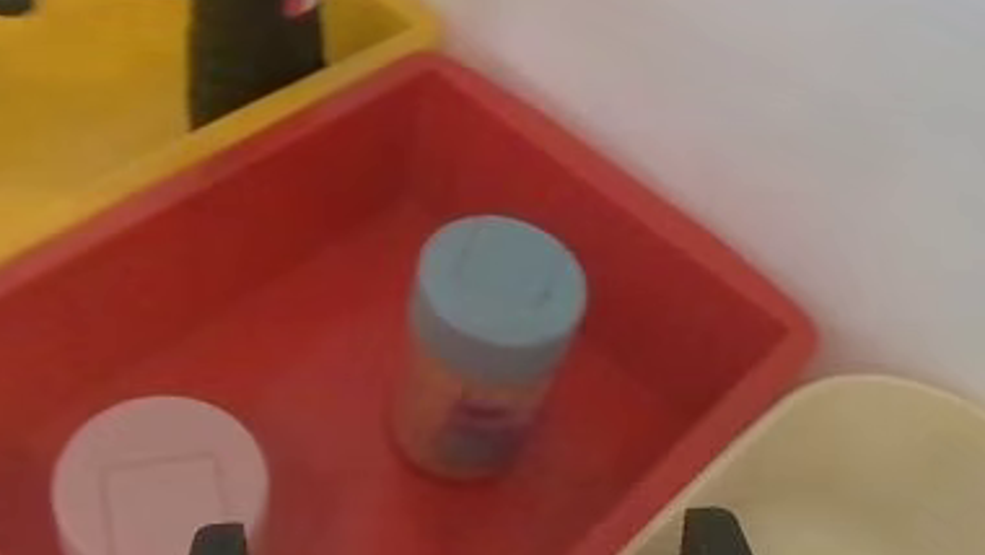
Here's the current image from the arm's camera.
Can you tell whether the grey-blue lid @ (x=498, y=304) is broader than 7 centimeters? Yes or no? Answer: no
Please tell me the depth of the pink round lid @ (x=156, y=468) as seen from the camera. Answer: about 24.2 centimeters
